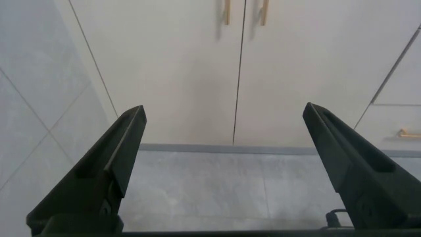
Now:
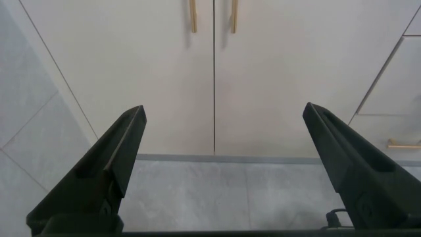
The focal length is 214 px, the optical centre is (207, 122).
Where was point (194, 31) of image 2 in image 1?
[226, 23]
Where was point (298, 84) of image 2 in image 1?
[318, 75]
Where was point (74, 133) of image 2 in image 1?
[102, 123]
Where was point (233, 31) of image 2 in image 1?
[262, 24]
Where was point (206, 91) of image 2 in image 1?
[231, 82]
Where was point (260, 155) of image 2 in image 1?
[277, 145]
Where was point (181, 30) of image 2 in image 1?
[213, 23]
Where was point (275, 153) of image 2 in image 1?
[291, 143]
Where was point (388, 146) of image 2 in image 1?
[401, 135]
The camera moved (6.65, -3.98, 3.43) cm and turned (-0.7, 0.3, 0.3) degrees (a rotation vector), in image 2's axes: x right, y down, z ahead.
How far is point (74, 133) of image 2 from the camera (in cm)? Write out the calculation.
In image 1: (102, 123)
Lens distortion: small
Corrected for the turn = (102, 123) rotated by (0.7, -0.3, -0.3) degrees = (101, 121)
Shift in x = 101 - 74 = 27 px
Pixels from centre = 101 - 207 = -106 px
Depth = (focal length * move right - pixels from centre * move ahead) / shift = (214 * 6.65 - (-106) * 3.43) / 27 = (1423.1 - (-363.58)) / 27 = 1786.68 / 27 = 66.2 cm
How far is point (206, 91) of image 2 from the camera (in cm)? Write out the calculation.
In image 1: (231, 82)
Lens distortion: small
Corrected for the turn = (231, 82) rotated by (0.7, -0.3, -0.3) degrees = (230, 79)
Shift in x = 230 - 206 = 24 px
Pixels from centre = 230 - 207 = 23 px
Depth = (focal length * move right - pixels from centre * move ahead) / shift = (214 * 6.65 - 23 * 3.43) / 24 = (1423.1 - 78.89) / 24 = 1344.21 / 24 = 56.0 cm
